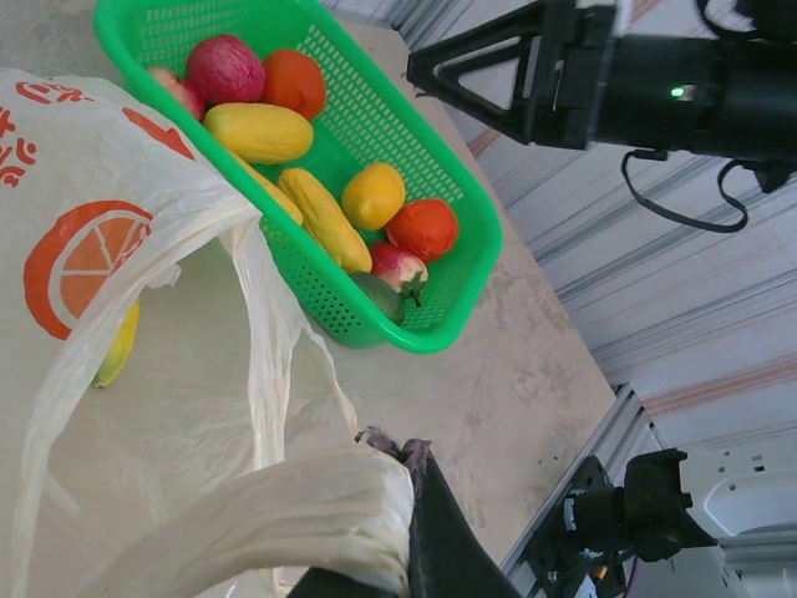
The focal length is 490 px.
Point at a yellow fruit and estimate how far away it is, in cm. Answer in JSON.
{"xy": [267, 133], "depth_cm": 44.7}
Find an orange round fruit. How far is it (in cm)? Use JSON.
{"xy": [294, 77], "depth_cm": 48.4}
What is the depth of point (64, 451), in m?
0.283
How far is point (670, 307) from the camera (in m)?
0.724
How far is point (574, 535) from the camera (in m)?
0.523
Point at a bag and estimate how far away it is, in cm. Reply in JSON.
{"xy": [120, 217], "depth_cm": 19.0}
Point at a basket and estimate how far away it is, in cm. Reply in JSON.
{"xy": [366, 125], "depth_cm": 55.2}
